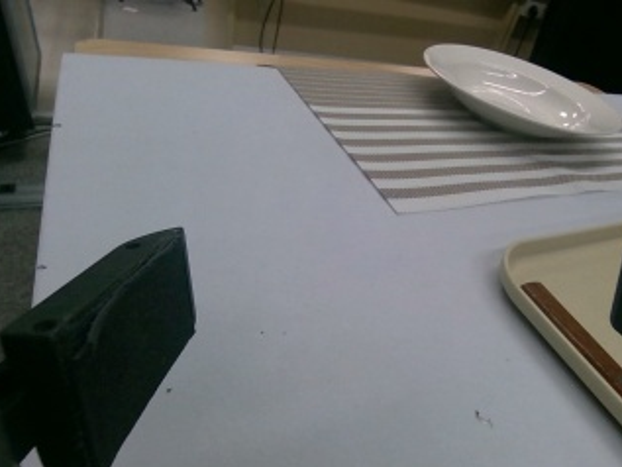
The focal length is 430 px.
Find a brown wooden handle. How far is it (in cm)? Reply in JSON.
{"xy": [552, 309], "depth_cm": 21.0}
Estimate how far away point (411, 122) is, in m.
0.384
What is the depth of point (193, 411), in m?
0.148
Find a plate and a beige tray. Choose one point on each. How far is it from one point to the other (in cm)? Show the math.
Plate: at (528, 101), depth: about 48.8 cm
Beige tray: at (571, 259), depth: about 26.6 cm
Gap in the image plane: about 18.2 cm
Depth gap = 48.8 - 26.6 = 22.2 cm
Distance = sqrt(gap in the image plane^2 + depth gap^2) = sqrt(18.2^2 + 22.2^2) = 28.7 cm
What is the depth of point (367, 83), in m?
0.443
